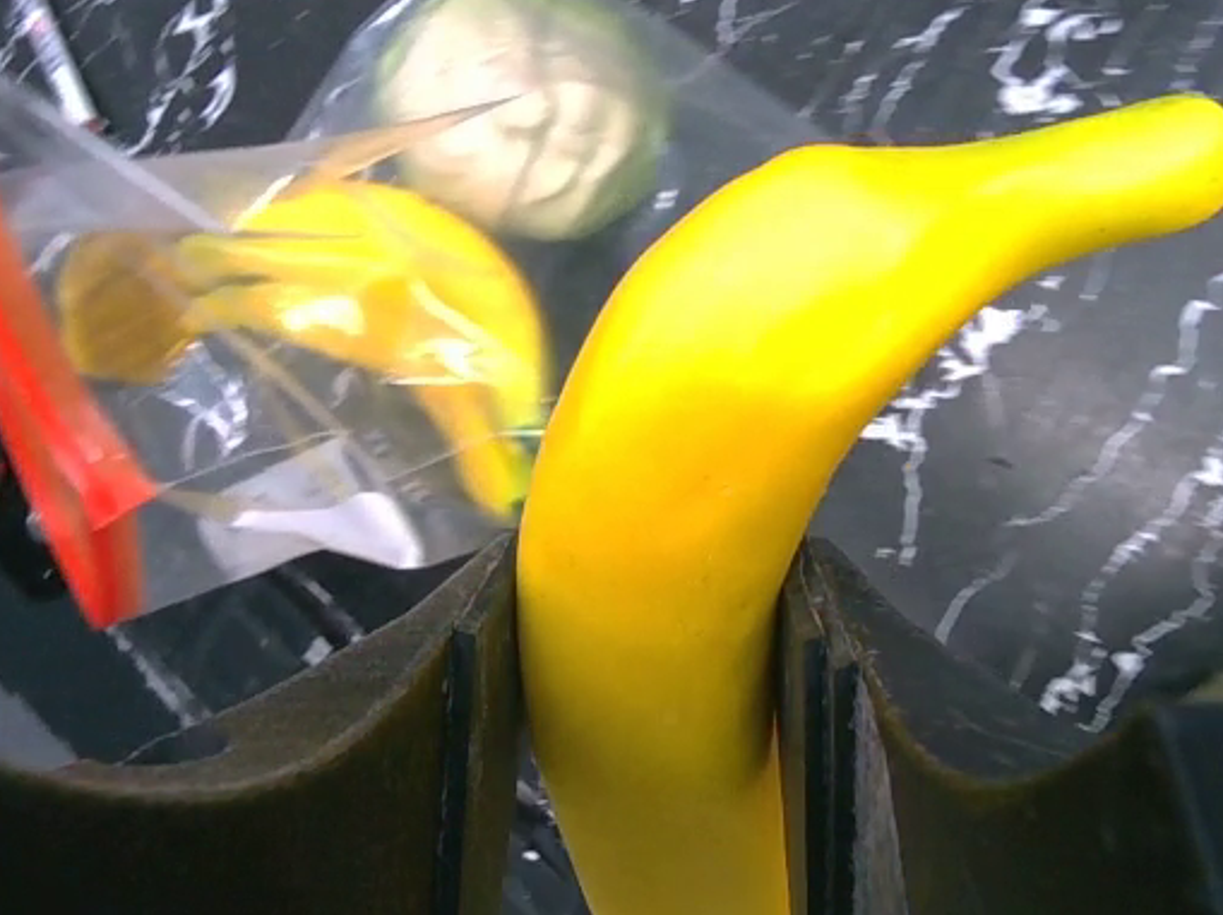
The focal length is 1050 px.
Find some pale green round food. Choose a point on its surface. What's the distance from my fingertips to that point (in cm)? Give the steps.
Where the fingertips would meet: pixel (656, 556), depth ≈ 14.9 cm
Pale green round food: pixel (539, 171), depth ≈ 32.6 cm
Ahead = object depth - fingertip depth = 32.6 - 14.9 = 17.7 cm
Right of the fingertips ≈ -4.7 cm
Down from the fingertips ≈ -10.0 cm
Straight-line distance = √(ahead² + right² + down²) = √(17.7² + (-4.7)² + (-10.0)²) = 20.9 cm
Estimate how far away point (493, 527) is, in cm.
29.9
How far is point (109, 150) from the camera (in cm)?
22.9
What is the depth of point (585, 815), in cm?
13.0
